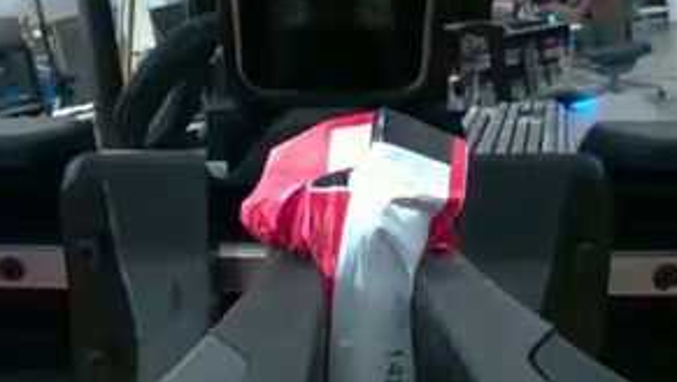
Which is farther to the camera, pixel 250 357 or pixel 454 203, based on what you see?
pixel 454 203

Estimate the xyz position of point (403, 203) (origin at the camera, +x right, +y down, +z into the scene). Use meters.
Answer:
(0.008, 0.001, 0.095)

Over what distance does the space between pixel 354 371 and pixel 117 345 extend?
0.246 ft

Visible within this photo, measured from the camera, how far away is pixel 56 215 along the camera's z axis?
0.511 ft

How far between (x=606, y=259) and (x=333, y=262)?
74 millimetres

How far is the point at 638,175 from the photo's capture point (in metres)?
0.16

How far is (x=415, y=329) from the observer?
0.09 metres

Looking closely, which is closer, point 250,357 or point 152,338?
point 250,357

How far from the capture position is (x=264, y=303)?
0.274ft

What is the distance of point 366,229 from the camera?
9.2cm

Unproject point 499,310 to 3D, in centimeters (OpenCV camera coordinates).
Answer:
(1.7, 1.3, 8.3)

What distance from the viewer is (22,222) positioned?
15.5cm

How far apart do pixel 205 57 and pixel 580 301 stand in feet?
0.35

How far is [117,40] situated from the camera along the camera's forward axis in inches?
41.05

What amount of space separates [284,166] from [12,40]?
4.77 meters

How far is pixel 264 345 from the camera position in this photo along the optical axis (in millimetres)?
73

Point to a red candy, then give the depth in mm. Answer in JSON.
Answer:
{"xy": [364, 285], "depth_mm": 90}

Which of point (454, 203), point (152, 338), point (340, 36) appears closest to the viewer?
point (454, 203)
